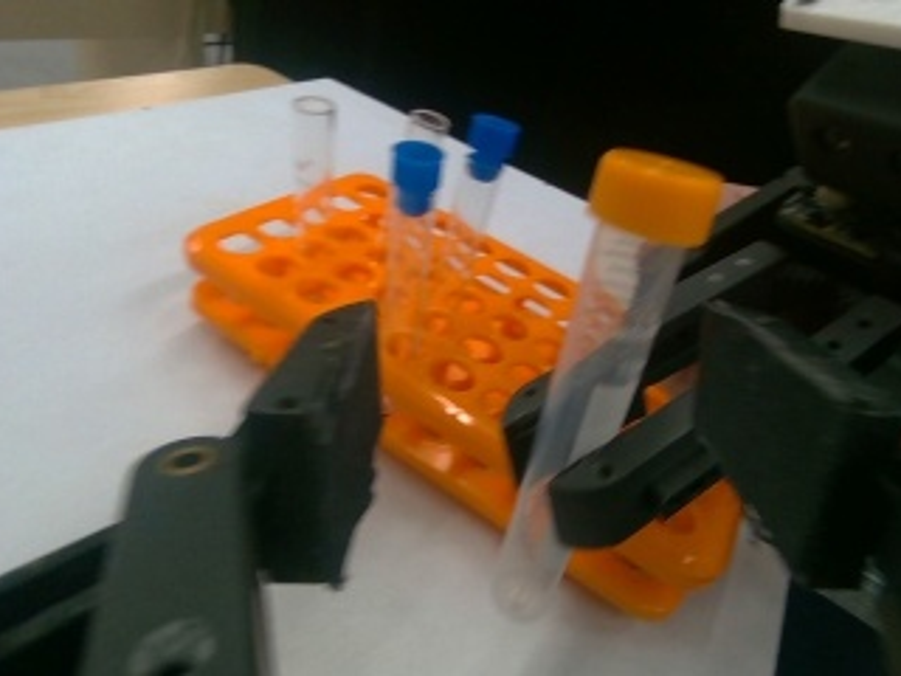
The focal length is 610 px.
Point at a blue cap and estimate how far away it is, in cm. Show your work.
Location: (418, 156)
Edge pixels: (411, 215), (420, 142)
Apparent span = sqrt((420 - 411)**2 + (215 - 142)**2) = 74 px
Real span ~ 2.2 cm
Depth = focal length * real span / apparent span = 610 * 2.2 / 74 = 18.1 cm
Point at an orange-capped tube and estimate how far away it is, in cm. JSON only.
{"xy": [654, 192], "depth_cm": 9.6}
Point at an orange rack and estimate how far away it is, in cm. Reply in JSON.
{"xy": [282, 274], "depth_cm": 26.5}
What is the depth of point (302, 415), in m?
0.07
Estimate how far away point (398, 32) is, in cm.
126.8
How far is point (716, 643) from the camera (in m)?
0.23
